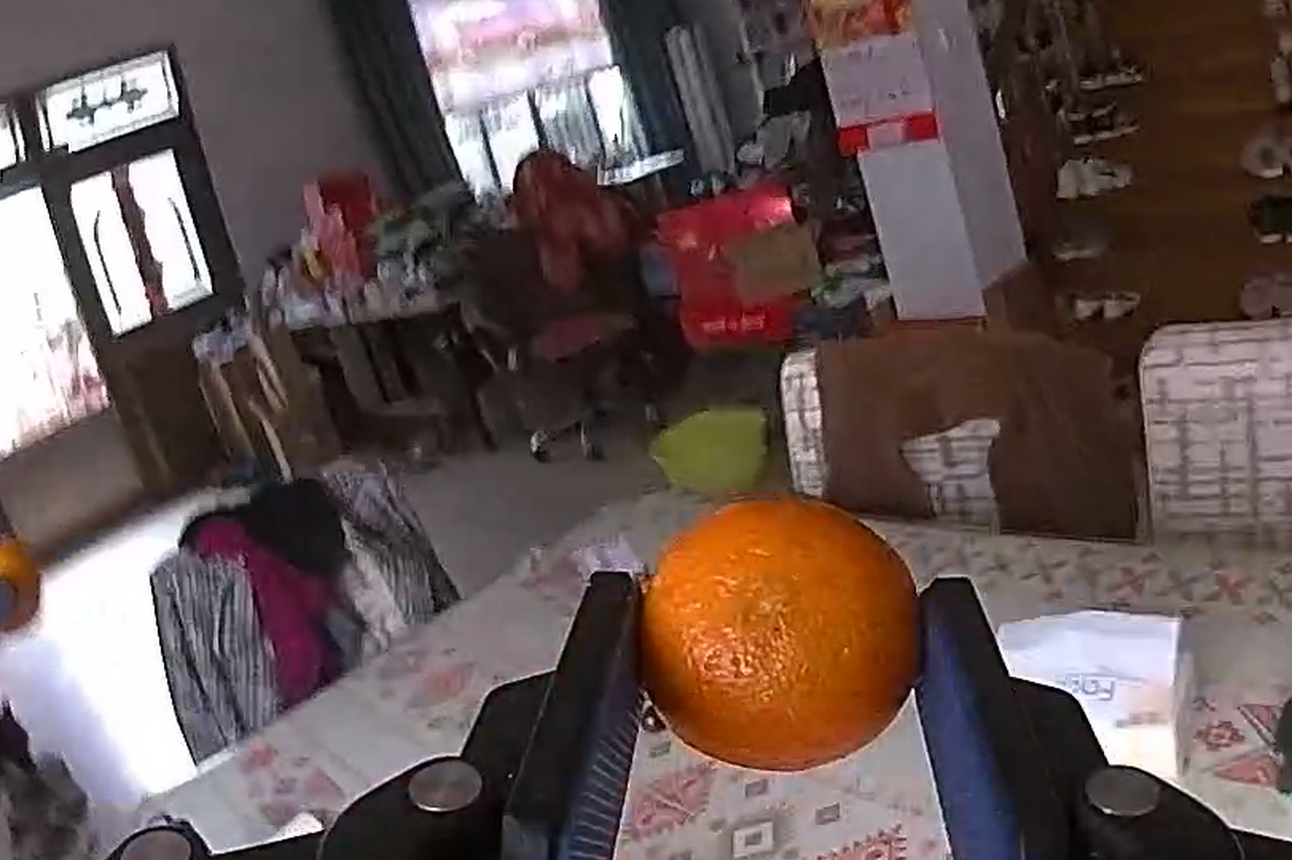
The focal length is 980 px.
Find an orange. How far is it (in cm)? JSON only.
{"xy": [781, 617], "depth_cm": 10.5}
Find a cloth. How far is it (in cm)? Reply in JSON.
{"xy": [896, 387], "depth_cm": 123.7}
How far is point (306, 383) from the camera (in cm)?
448.7
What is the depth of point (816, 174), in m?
3.17
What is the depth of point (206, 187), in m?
4.79
